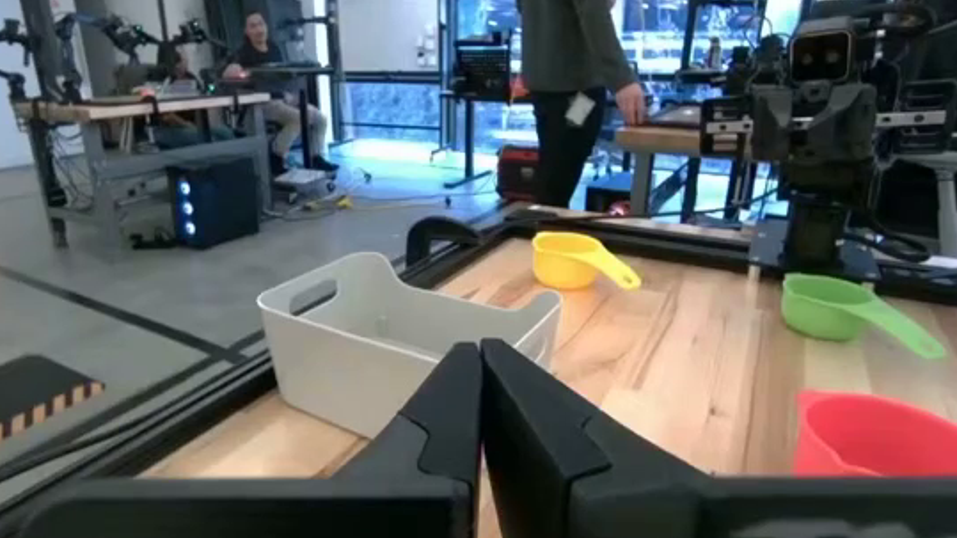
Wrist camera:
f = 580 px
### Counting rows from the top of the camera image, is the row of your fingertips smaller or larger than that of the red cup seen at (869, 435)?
Smaller.

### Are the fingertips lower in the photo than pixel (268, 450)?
No.

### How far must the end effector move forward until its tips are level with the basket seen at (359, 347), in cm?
22.6 centimetres.

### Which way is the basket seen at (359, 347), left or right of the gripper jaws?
Left.

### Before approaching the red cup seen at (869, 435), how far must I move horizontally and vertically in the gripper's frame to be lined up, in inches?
Right 10.0 inches, then down 6.1 inches.

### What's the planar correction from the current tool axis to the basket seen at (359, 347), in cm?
Left 5.1 centimetres, then down 11.6 centimetres.

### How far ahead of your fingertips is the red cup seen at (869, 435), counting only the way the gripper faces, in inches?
7.3 inches.

